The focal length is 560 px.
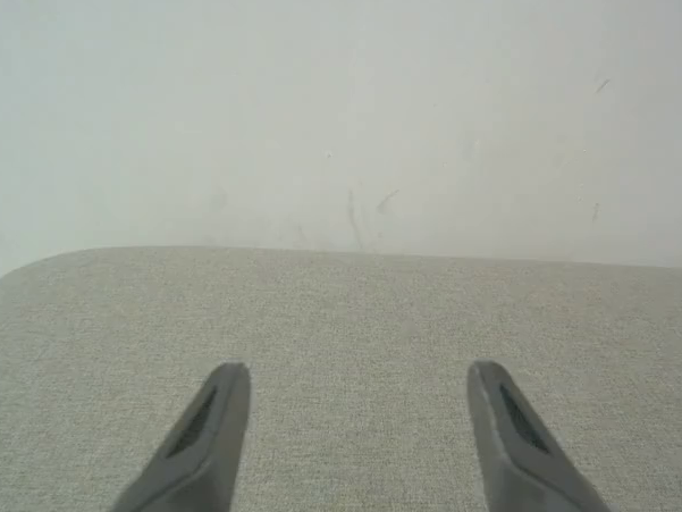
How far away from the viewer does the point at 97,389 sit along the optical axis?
0.317 meters

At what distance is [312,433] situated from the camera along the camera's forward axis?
10.77 inches

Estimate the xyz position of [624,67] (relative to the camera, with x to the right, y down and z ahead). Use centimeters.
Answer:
(27.2, -18.2, 53.1)

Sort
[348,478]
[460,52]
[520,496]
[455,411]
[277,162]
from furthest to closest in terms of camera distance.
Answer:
1. [277,162]
2. [460,52]
3. [455,411]
4. [348,478]
5. [520,496]

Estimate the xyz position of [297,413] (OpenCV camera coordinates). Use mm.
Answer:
(-23, 82, 288)

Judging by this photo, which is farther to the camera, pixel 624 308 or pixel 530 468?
pixel 624 308

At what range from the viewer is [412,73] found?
55.0 cm

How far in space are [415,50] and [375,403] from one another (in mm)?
372

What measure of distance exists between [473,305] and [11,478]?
28.5 centimetres

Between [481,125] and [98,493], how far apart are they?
470 mm

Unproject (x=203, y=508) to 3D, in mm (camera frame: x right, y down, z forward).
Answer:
(-19, 36, 78)

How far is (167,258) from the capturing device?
1.584 ft

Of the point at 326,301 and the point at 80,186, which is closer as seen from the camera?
the point at 326,301

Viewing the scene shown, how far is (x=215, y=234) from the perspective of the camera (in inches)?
25.68

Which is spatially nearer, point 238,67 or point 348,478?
point 348,478

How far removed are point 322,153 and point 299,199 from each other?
5.9cm

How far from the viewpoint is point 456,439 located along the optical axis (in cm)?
26.5

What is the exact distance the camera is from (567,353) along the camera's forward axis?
329mm

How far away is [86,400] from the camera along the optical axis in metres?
0.310

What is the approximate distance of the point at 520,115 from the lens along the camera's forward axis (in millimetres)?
561

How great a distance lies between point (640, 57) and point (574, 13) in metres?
0.079

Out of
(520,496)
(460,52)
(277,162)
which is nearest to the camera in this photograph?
(520,496)

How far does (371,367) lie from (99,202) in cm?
45.0
